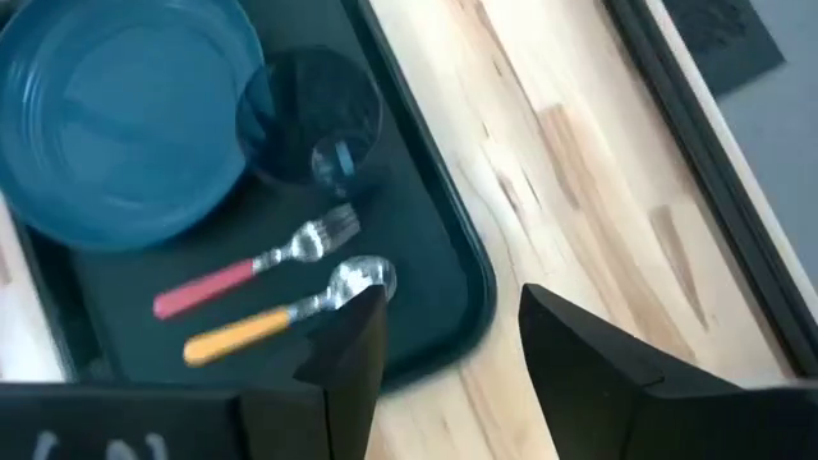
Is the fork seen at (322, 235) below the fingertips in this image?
No
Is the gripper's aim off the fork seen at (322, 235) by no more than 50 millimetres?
No
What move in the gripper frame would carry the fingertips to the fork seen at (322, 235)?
Left by 90 millimetres, then down by 73 millimetres, then forward by 238 millimetres
